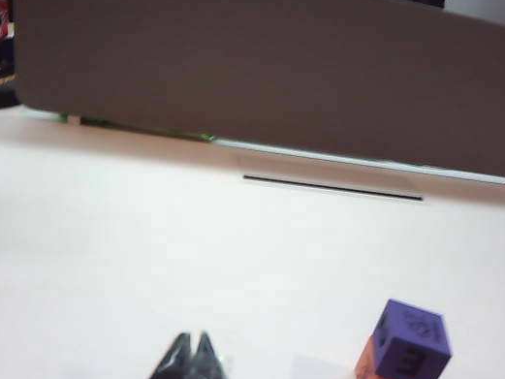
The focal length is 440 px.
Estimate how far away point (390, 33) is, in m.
0.812
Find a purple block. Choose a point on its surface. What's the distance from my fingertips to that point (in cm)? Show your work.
Where the fingertips would meet: pixel (194, 351), depth ≈ 9.5 cm
Purple block: pixel (410, 343), depth ≈ 37.6 cm
Forward = object depth - fingertip depth = 37.6 - 9.5 = 28.1 cm
Right of the fingertips ≈ 15.6 cm
Down from the fingertips ≈ 10.6 cm
Total distance = sqrt(forward^2 + right^2 + down^2) = sqrt(28.1^2 + 15.6^2 + 10.6^2) = 33.8 cm
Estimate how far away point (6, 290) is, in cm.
45.7
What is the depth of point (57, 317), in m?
0.440
